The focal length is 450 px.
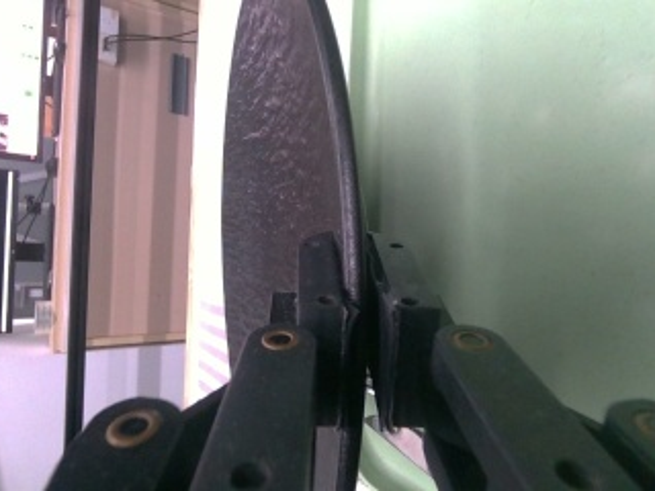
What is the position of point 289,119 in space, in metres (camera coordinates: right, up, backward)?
(-0.014, 0.047, -0.165)

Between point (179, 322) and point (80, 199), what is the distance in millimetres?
574

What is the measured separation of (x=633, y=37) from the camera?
15.1cm

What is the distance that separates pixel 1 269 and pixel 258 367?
1.934 meters

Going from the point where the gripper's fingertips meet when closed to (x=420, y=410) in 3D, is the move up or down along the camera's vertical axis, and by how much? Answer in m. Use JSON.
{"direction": "down", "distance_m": 0.022}

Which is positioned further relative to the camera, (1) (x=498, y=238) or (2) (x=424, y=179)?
(2) (x=424, y=179)

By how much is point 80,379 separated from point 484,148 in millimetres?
1192

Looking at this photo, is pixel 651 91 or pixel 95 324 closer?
pixel 651 91

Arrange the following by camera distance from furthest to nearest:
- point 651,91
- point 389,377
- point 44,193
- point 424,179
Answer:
point 44,193
point 424,179
point 651,91
point 389,377

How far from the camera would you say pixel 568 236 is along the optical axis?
16.5 cm

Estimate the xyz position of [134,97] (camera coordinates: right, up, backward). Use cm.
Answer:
(-66.6, 51.1, -149.0)

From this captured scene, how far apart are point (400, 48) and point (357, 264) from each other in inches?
7.55

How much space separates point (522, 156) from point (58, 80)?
1.876 m

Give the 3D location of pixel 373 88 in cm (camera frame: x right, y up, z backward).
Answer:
(2.6, 9.1, -26.0)

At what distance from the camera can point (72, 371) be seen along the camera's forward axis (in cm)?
107.9

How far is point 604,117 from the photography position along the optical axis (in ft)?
0.515

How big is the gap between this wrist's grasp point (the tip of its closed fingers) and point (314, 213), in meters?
0.043

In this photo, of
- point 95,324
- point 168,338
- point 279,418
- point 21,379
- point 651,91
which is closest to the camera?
point 279,418

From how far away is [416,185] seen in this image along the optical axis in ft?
0.750

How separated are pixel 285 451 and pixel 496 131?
0.576 ft

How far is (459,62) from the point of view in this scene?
0.686ft

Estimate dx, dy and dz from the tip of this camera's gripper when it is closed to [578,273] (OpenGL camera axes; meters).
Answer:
(0.085, -0.002, -0.048)

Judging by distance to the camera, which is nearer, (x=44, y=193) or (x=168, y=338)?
(x=168, y=338)

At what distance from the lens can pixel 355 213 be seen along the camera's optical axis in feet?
0.306

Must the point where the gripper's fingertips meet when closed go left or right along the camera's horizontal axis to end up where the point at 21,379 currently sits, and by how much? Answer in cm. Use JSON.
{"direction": "left", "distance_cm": 89.0}

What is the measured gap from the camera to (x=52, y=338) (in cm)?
132.8

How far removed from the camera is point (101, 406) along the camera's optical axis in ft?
4.478
